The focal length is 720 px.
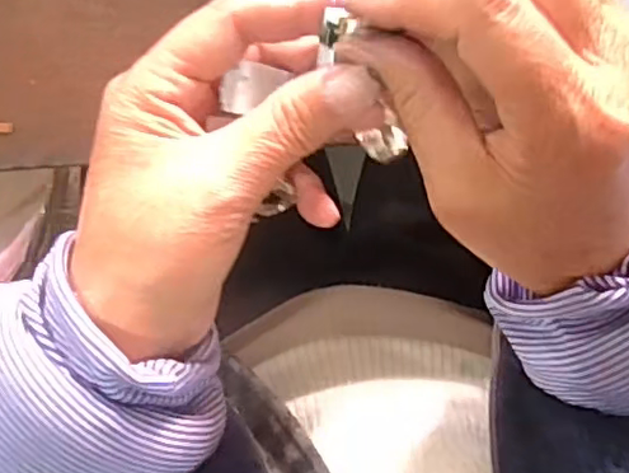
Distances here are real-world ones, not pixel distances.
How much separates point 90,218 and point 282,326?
0.700 feet

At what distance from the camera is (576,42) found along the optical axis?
0.187 meters

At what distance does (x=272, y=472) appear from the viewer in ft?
0.985

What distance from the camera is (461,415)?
1.037ft

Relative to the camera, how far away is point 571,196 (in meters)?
0.204

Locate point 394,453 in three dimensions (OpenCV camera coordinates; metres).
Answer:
(0.032, 0.085, 0.296)

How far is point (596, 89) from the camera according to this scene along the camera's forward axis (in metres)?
0.182

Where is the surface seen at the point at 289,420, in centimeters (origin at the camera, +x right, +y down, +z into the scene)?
(-1.1, 7.7, 31.2)

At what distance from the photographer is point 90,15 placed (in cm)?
30.8

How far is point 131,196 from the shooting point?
22.5cm

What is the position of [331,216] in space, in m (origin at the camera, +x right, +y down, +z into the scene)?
(0.006, -0.008, 0.261)

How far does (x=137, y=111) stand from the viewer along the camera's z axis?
228 millimetres

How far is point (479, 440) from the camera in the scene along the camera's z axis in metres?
0.296
